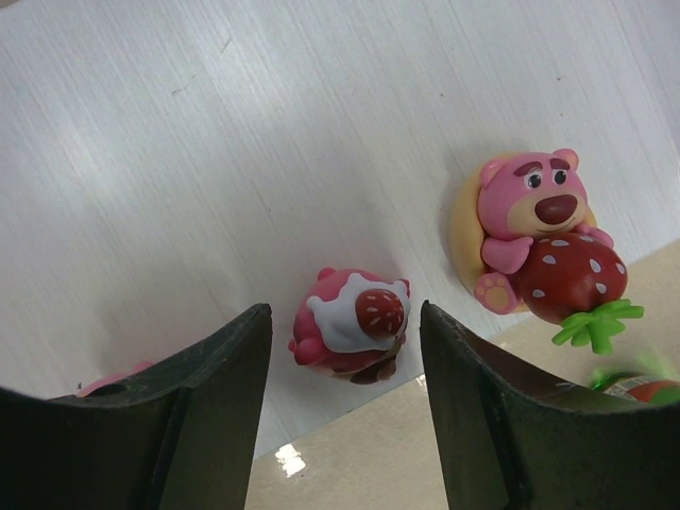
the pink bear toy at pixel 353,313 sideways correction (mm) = 3 to the right
